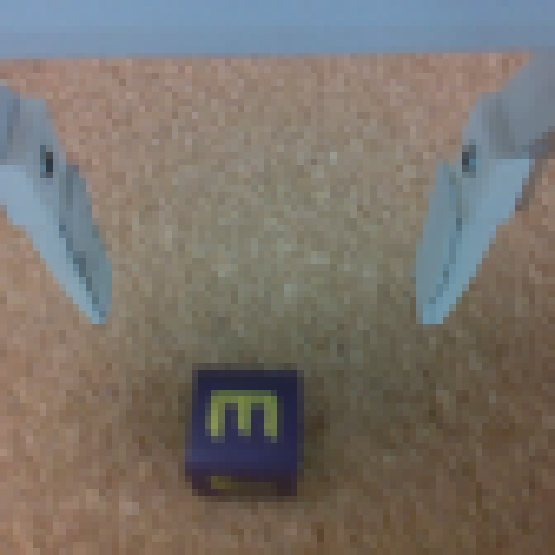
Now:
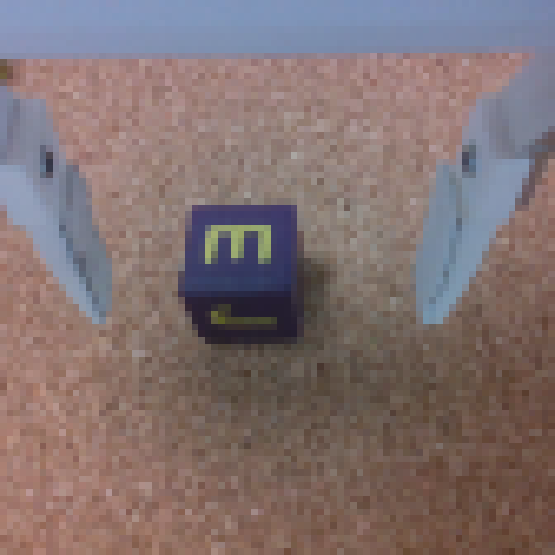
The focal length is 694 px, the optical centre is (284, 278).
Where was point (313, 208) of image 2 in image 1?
[307, 347]
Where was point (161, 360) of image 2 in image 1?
[153, 517]
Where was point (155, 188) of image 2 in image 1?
[144, 314]
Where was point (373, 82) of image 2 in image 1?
[365, 209]
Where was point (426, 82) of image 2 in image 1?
[417, 214]
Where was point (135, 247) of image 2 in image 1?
[124, 382]
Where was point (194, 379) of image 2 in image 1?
[187, 539]
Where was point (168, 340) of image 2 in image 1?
[159, 492]
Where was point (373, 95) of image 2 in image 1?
[366, 224]
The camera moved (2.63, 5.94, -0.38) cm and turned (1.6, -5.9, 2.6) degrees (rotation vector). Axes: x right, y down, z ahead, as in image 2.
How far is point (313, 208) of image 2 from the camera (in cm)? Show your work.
Same point in image 1: (307, 347)
Lens distortion: small
Corrected for the turn = (307, 347) rotated by (-1.6, 5.9, -2.6) degrees = (383, 365)
Disparity in y = 365 - 208 = 157 px
Pixels from centre = 365 - 278 = 87 px
Depth = (focal length * move down - pixels from centre * move ahead) / disparity = (694 * 5.94 - 87 * (-0.38)) / 157 = (4122.36 - (-33.06)) / 157 = 4155.42 / 157 = 26.5 cm
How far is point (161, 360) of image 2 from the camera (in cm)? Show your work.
Same point in image 1: (153, 517)
Lens distortion: small
Corrected for the turn = (153, 517) rotated by (-1.6, 5.9, -2.6) degrees = (236, 540)
Disparity in y = 540 - 360 = 180 px
Pixels from centre = 540 - 278 = 262 px
Depth = (focal length * move down - pixels from centre * move ahead) / disparity = (694 * 5.94 - 262 * (-0.38)) / 180 = (4122.36 - (-99.56)) / 180 = 4221.92 / 180 = 23.5 cm
